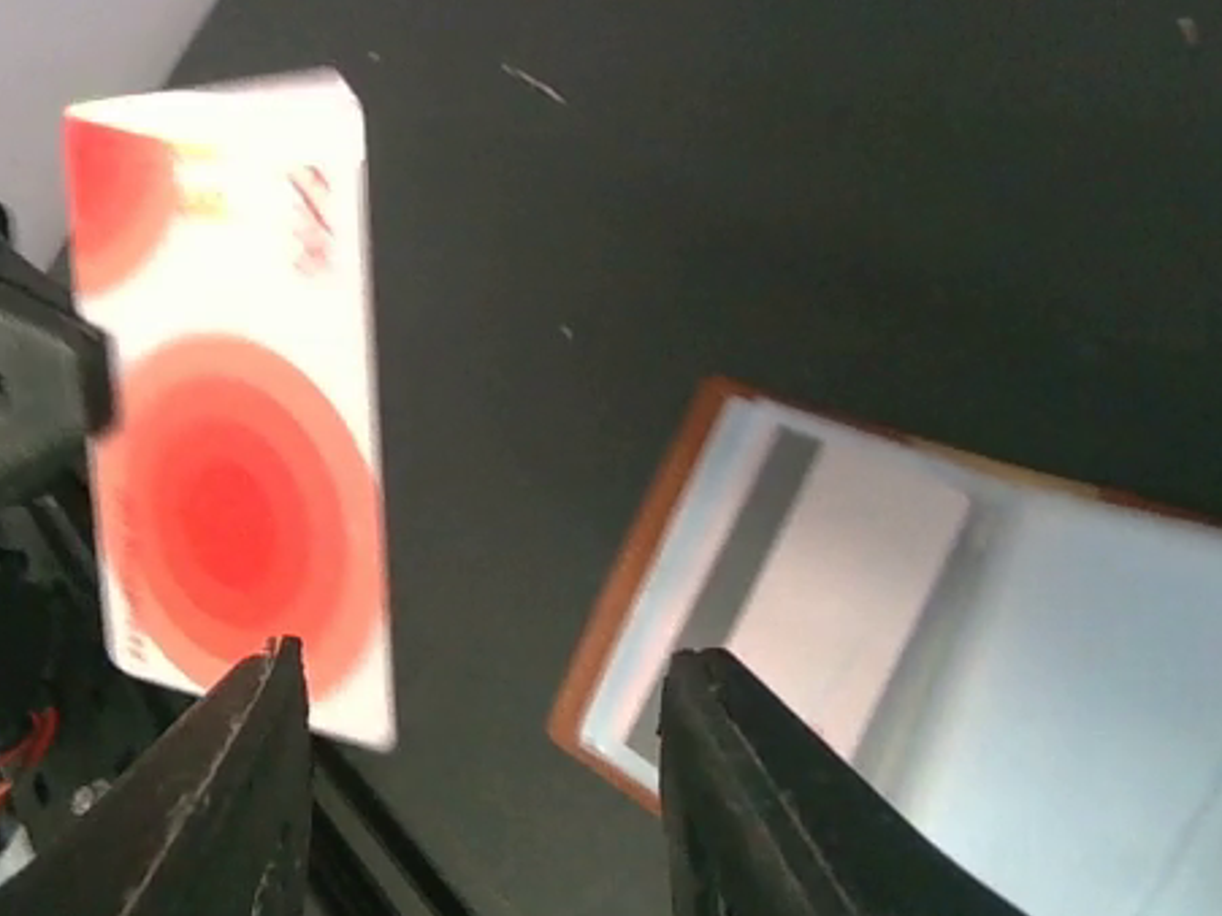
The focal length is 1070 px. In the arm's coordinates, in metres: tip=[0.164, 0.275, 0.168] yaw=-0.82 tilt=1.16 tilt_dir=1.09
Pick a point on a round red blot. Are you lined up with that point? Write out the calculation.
Round red blot: at (239, 481)
Where the gripper would land if lowered vertically: (1003, 885)
Error right in the picture: about -0.045 m
Error up in the picture: about 0.039 m
Picture right, in the arm's axes = (cos(yaw), sin(yaw)) = (cos(-0.82), sin(-0.82)) = (0.682, -0.731)
Picture up, in the arm's axes = (-sin(yaw), cos(yaw)) = (0.731, 0.682)
Move = error right * picture right + error up * picture up = -0.045 * (0.682, -0.731) + 0.039 * (0.731, 0.682) = (-0.002, 0.059) m
Target = tip + move = (0.164, 0.275) + (-0.002, 0.059) = (0.162, 0.334) m
Length of the move = sqrt((-0.002)^2 + 0.059^2) = 0.059 m
Lined up (within 0.02 m)? 0.059 >= 0.02, so no
